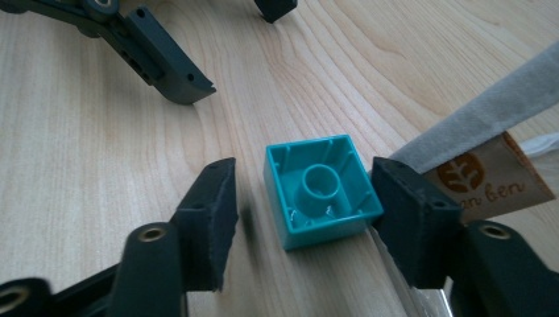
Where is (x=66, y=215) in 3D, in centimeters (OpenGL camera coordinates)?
(-7.5, -2.0, -10.1)

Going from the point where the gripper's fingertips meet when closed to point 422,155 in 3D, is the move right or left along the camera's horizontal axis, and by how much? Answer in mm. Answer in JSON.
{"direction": "right", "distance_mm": 27}

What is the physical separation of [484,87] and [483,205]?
126 millimetres

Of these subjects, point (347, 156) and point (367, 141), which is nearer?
point (347, 156)

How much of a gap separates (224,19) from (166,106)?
0.252 feet

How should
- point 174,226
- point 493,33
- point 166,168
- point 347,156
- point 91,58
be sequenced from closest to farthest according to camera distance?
point 174,226 → point 347,156 → point 166,168 → point 91,58 → point 493,33

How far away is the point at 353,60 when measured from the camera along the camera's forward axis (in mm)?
167

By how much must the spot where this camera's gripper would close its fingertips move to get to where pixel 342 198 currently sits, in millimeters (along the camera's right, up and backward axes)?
(12, -7, 15)

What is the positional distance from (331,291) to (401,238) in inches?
1.50

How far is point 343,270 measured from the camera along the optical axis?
0.102 metres

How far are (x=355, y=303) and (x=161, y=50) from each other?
112 millimetres

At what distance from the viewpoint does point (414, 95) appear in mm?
156

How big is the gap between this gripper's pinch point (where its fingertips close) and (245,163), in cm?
2.5

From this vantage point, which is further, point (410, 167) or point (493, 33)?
point (493, 33)

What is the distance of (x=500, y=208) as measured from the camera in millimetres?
69

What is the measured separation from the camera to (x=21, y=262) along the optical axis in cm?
9.2

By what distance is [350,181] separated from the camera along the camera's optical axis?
94mm

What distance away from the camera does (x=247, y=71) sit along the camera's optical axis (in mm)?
152

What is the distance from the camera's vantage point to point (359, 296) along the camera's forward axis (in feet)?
0.320

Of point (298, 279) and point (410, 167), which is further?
point (298, 279)

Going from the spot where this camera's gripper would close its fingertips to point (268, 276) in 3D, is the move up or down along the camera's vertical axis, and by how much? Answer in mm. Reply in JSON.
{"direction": "down", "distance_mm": 34}

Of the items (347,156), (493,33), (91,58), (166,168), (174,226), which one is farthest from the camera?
(493,33)

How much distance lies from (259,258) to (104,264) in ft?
0.167

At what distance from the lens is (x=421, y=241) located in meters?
0.064

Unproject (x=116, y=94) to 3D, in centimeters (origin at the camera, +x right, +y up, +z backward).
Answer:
(-7.5, 3.0, -13.3)

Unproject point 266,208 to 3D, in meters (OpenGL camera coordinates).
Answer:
(-0.005, -0.019, -0.112)

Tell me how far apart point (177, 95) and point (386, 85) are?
110mm
